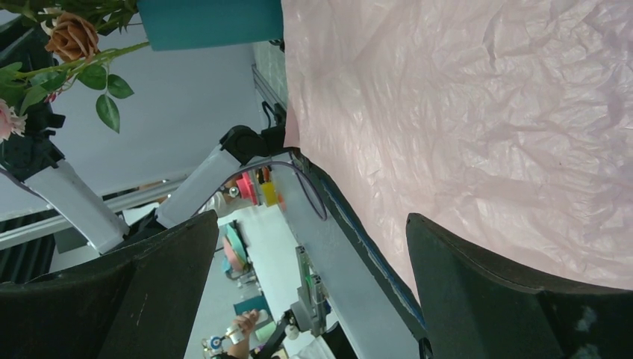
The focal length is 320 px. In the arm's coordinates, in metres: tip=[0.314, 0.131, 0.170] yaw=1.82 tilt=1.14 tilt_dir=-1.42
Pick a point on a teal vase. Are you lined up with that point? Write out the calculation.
Teal vase: at (185, 24)
Spot straight below the gripper: (546, 133)
Offset right in the picture: about -0.421 m
Offset up in the picture: about -0.044 m (measured parallel to the ground, though from here the point appears above the landing spot)
Picture right, in the arm's axes = (cos(yaw), sin(yaw)) = (cos(1.82), sin(1.82)) = (-0.247, 0.969)
Picture up, in the arm's axes = (-sin(yaw), cos(yaw)) = (-0.969, -0.247)
Move = offset right * picture right + offset up * picture up = -0.421 * (-0.247, 0.969) + (-0.044) * (-0.969, -0.247) = (0.147, -0.397) m
New position = tip + move = (0.314, 0.131) + (0.147, -0.397) = (0.461, -0.266) m
Length of the move = sqrt(0.147^2 + (-0.397)^2) = 0.423 m
Lined up (within 0.02 m)? 0.423 >= 0.02, so no
